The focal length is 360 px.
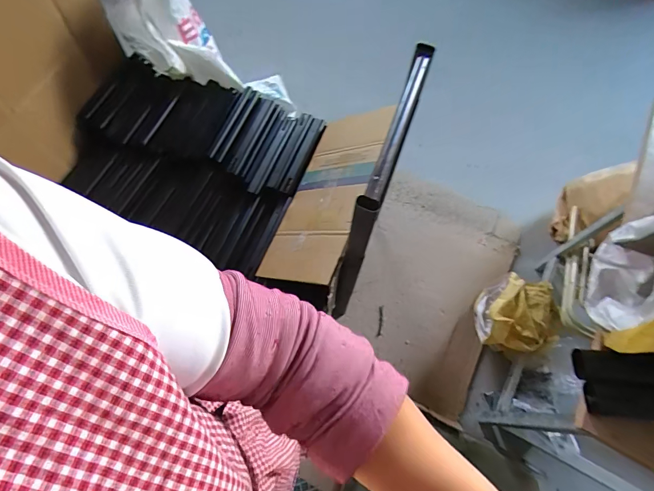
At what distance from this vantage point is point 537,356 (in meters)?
1.270

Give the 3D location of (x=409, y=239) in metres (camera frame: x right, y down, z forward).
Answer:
(0.336, -0.024, 1.486)

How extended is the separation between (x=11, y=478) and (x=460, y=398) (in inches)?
51.81

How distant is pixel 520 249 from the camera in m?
1.518

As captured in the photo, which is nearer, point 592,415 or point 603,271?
point 592,415

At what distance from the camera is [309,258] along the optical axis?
93.2 cm

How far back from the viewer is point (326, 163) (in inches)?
45.49

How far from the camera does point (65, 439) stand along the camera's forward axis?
144mm

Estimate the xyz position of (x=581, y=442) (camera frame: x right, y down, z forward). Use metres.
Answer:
(0.771, 0.595, 1.104)

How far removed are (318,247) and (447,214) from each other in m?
0.822

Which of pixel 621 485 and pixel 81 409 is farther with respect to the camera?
pixel 621 485

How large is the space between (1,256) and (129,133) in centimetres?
132.6

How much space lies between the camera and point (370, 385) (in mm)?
272

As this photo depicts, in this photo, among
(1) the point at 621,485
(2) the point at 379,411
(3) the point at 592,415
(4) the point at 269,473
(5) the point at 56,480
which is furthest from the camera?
(1) the point at 621,485

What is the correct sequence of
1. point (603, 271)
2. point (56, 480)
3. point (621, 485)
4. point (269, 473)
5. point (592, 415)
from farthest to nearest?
point (621, 485) > point (603, 271) > point (592, 415) > point (269, 473) > point (56, 480)

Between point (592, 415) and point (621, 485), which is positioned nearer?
point (592, 415)

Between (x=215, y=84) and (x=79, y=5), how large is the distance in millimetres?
420

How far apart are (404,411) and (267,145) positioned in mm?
1186

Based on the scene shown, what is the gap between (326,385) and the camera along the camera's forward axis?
0.877 ft

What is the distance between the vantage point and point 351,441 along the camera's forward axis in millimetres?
263

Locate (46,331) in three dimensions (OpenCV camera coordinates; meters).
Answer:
(-0.110, 0.034, 0.143)

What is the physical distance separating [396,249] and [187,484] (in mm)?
1340

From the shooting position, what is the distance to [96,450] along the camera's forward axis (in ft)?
0.495
